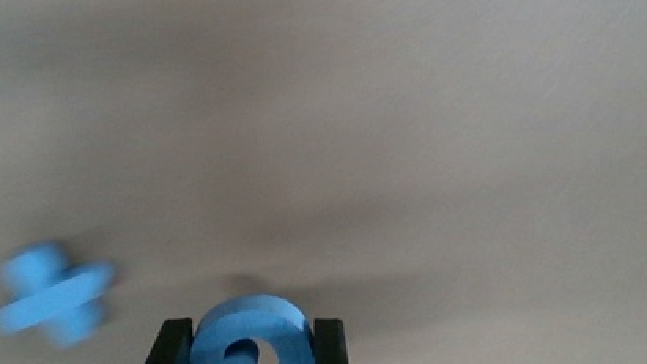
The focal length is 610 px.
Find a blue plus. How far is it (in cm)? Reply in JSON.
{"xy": [59, 297], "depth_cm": 17.3}
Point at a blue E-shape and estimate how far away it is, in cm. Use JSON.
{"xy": [222, 352], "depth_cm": 14.8}
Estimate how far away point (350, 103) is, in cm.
16.4
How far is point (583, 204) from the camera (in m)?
0.173
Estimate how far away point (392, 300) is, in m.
0.180
